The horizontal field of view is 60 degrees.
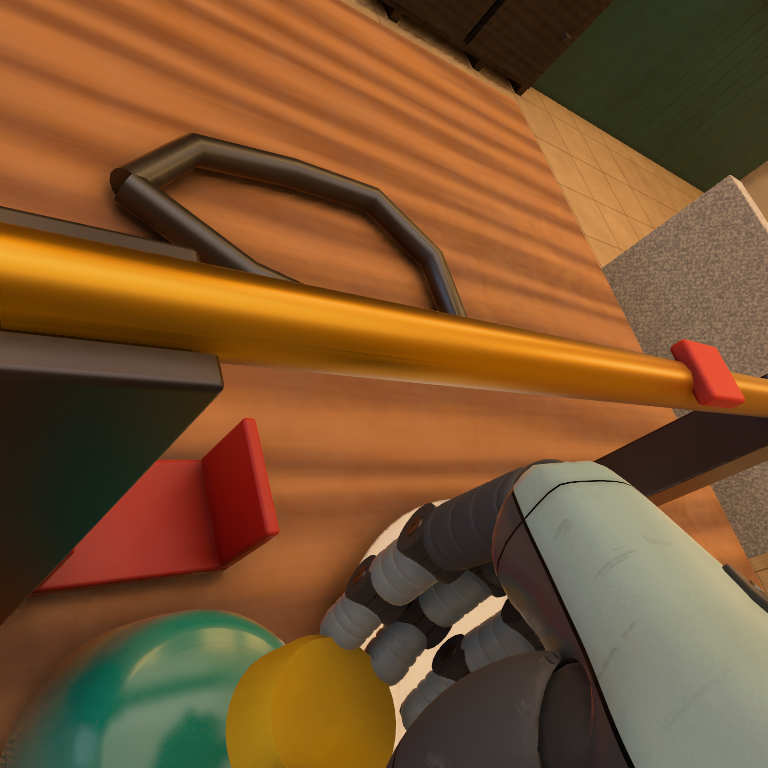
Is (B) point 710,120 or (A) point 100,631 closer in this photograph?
(A) point 100,631

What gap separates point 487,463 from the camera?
48.7 cm

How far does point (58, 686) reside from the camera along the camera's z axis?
228mm

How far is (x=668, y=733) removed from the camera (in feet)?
0.238

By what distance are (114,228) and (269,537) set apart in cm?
21.2

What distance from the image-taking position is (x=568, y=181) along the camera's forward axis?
3.313 metres

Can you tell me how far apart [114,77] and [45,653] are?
0.366 metres

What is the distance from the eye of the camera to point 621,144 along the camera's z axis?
4351 mm

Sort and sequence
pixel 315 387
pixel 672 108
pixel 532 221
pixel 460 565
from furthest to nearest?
pixel 672 108 > pixel 532 221 > pixel 315 387 > pixel 460 565

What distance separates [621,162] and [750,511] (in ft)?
12.277

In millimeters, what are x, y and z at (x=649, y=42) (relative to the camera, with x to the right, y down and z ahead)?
(1480, -1904, 3670)

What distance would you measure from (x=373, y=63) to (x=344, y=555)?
0.559m

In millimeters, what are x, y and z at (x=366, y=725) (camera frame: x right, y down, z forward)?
(-5, 93, 180)

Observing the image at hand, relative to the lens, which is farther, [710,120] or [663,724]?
[710,120]

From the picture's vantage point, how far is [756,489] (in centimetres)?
87.1

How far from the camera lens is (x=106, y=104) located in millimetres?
425

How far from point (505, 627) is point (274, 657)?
6.4 centimetres

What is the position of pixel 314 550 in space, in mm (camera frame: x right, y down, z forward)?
(-37, 90, 355)

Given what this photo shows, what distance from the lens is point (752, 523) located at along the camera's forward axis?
87.1cm

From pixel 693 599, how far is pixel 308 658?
119 millimetres

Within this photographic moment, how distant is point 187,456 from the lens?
0.335 m

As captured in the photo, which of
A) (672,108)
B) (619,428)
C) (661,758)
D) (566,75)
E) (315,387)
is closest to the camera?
(661,758)

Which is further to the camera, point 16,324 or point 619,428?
point 619,428
